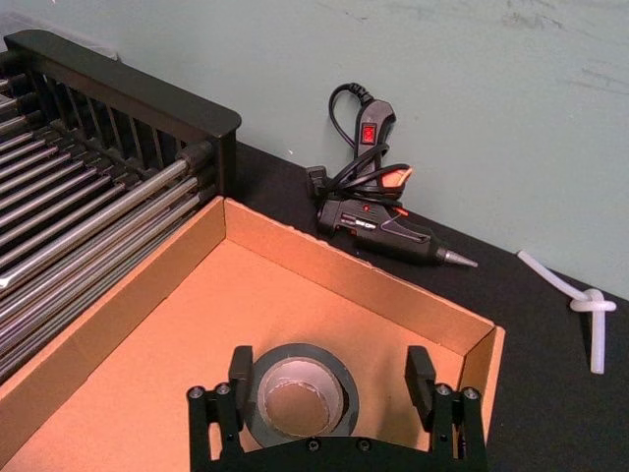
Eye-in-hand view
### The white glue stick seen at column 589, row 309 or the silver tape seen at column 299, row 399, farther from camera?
the white glue stick

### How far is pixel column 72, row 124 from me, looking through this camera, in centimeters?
around 33.0 cm

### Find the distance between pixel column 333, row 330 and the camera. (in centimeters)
around 25.3 cm

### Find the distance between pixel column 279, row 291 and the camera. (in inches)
around 10.6 in

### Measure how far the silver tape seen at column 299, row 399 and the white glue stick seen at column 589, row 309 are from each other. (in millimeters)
around 211 mm

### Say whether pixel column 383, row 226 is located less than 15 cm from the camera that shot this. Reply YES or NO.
NO

